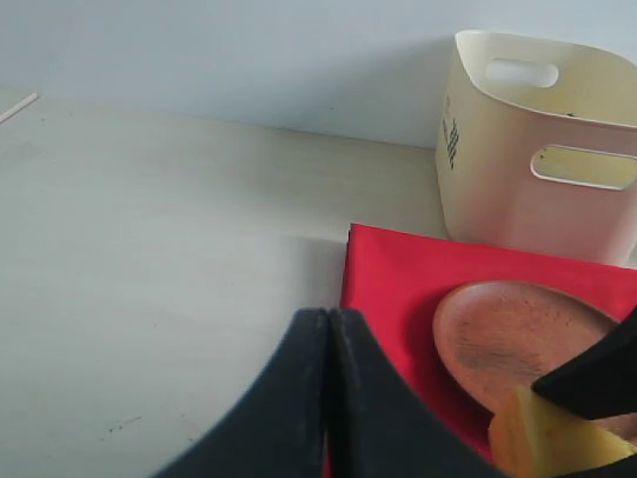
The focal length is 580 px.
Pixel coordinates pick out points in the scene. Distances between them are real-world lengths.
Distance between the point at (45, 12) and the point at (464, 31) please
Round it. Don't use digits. Forty-seven centimetres.
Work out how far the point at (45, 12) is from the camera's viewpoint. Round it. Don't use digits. Sixty-four centimetres.
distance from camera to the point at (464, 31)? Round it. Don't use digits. Sixty-two centimetres.
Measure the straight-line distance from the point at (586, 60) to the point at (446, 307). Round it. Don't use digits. Thirty-eight centimetres.
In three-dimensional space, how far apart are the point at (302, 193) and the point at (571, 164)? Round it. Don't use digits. Twenty-six centimetres.
